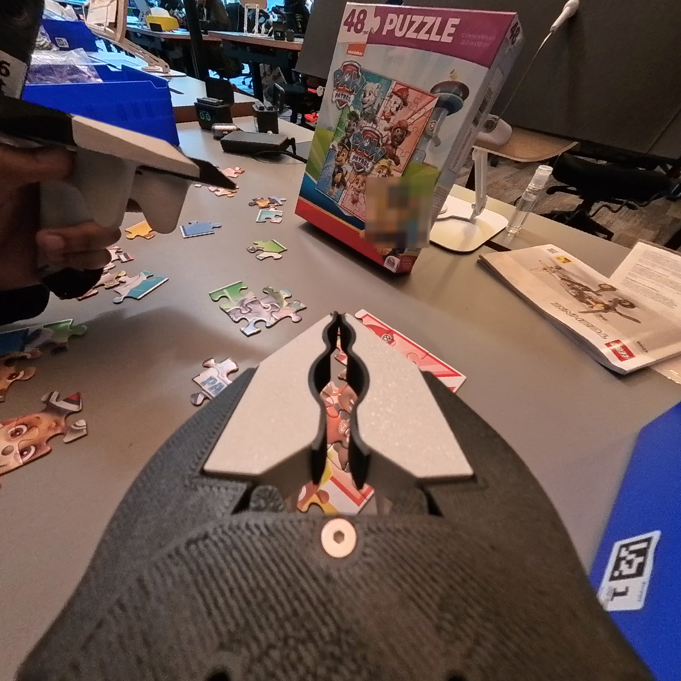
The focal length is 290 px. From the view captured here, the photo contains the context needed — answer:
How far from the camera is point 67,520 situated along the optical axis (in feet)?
0.521

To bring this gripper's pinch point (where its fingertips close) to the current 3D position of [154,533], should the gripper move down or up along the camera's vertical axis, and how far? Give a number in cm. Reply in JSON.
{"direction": "down", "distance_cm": 5.1}

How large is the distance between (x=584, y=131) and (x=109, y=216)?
1.217 ft

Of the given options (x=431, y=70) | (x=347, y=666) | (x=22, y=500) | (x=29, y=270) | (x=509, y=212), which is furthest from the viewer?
(x=509, y=212)

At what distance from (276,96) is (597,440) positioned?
2.842 feet

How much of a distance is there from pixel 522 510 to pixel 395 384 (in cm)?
4.2

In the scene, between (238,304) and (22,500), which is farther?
(238,304)

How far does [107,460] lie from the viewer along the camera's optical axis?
0.181 meters

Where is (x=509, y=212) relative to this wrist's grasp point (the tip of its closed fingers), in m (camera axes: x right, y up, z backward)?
(0.288, 0.203, -0.335)

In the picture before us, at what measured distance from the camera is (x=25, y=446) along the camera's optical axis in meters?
0.183

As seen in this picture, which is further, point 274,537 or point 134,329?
point 134,329

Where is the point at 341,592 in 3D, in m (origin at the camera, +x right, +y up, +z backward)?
(0.000, -0.039, -0.044)

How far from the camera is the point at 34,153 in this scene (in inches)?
6.61

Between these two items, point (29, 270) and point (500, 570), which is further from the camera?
point (29, 270)

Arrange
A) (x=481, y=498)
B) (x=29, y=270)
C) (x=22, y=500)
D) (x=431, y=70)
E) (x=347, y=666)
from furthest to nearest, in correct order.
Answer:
(x=431, y=70) > (x=29, y=270) > (x=22, y=500) > (x=481, y=498) > (x=347, y=666)

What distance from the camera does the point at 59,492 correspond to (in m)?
0.168

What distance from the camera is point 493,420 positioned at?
219mm

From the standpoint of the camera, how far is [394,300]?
30.9cm

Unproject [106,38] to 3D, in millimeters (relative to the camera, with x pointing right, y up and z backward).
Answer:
(-739, 957, -904)

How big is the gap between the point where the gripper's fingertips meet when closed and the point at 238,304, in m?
0.169

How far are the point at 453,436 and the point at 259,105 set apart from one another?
0.846 m

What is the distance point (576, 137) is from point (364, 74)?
21.0 centimetres

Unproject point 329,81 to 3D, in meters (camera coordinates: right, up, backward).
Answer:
(-0.013, 0.292, -0.322)

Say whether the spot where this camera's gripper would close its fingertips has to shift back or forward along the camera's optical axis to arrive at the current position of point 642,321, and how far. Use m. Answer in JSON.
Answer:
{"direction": "forward", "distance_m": 0.141}

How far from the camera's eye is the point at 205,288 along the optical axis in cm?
30.1

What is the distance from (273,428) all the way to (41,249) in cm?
24.8

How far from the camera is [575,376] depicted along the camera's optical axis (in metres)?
0.254
